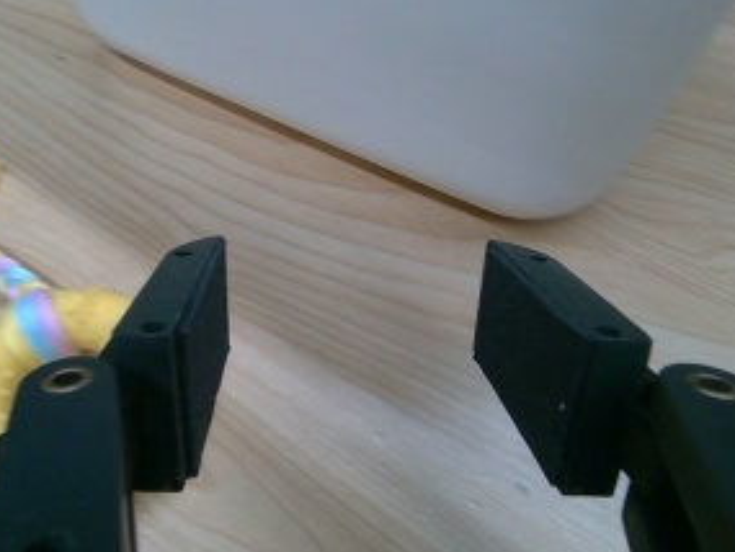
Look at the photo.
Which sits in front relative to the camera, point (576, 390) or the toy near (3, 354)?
point (576, 390)

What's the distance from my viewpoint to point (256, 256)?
approximately 19.7 cm

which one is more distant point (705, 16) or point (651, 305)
point (651, 305)

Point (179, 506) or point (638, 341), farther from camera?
point (179, 506)

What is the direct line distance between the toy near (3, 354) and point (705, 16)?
approximately 20.0 cm

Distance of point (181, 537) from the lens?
approximately 14.9 cm

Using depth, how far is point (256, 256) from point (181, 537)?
approximately 9.2 cm

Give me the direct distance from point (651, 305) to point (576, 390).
approximately 13.0 cm

